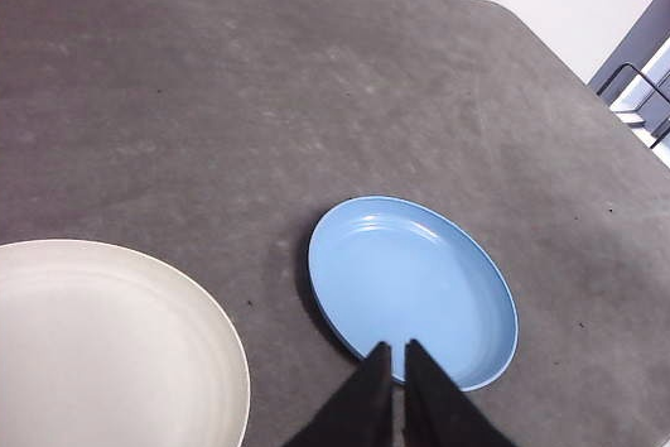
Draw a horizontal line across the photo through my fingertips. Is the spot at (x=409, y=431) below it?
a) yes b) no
a
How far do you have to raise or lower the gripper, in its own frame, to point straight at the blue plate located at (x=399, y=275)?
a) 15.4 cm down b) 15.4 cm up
a
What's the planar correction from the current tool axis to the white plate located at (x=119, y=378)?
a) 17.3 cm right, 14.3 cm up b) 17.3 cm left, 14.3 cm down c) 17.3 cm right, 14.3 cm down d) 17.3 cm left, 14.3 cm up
b
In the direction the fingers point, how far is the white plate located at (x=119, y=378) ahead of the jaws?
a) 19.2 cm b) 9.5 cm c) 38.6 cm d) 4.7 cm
a
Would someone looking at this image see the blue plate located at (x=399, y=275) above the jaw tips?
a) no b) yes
b
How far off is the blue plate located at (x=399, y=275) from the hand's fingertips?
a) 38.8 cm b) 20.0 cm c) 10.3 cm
a
